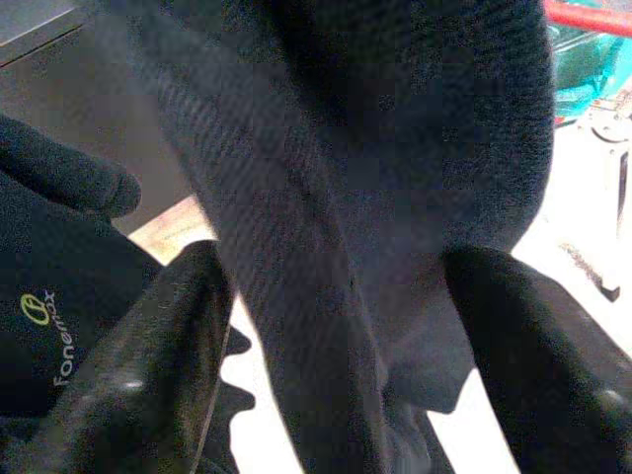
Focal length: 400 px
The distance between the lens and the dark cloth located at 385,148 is 8.2 cm.
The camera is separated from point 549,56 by 6.8 cm.
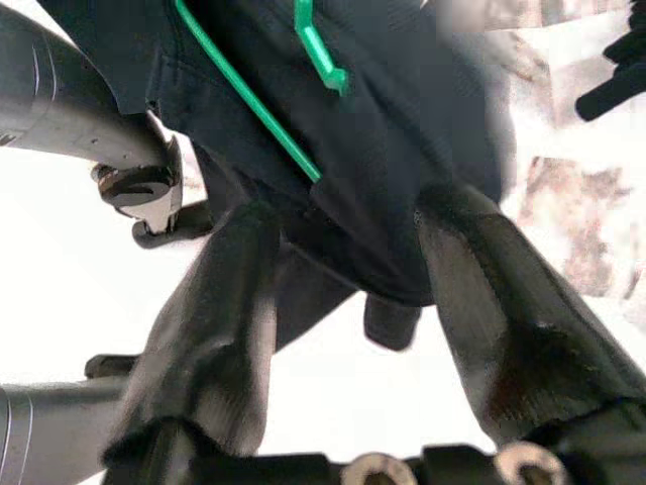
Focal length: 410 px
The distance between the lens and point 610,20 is 94.3 cm.
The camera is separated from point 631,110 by 89.8 cm.
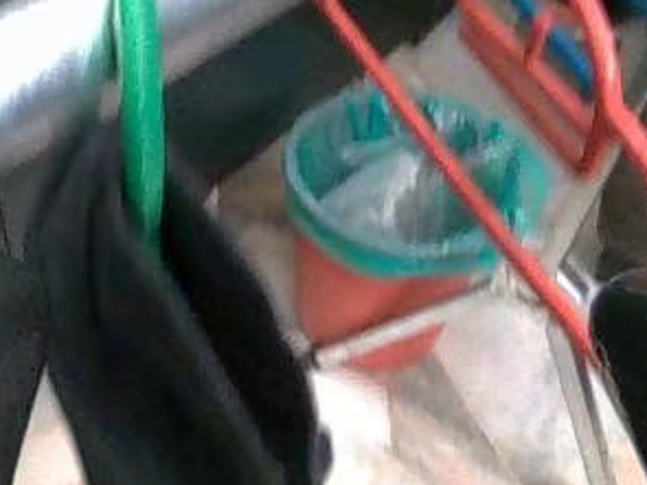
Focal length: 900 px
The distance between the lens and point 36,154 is 11.9 cm.
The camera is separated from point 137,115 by 11.7 cm.
